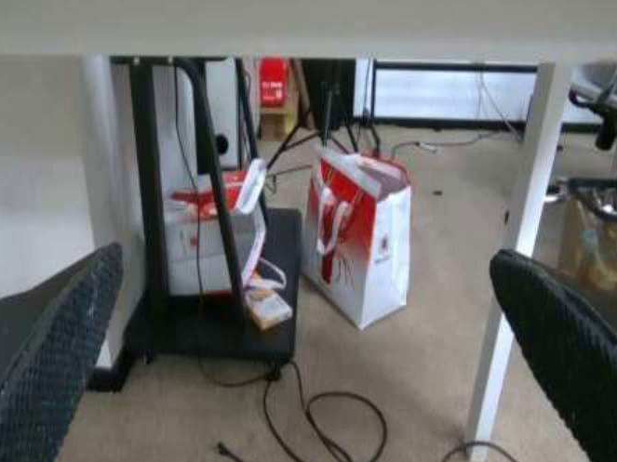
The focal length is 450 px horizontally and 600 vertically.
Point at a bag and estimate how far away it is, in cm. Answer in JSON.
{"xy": [356, 227], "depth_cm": 116.7}
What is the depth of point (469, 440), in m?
0.88
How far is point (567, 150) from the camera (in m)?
2.48
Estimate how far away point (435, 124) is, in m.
2.76
